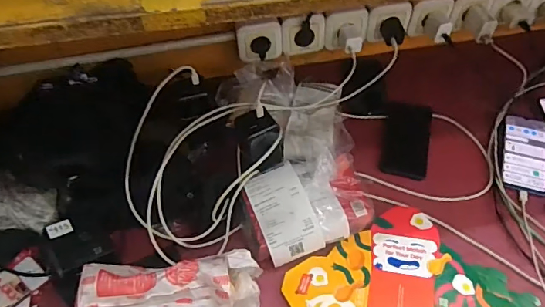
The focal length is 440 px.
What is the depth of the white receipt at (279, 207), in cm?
64.9
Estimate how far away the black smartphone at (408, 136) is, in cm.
78.6
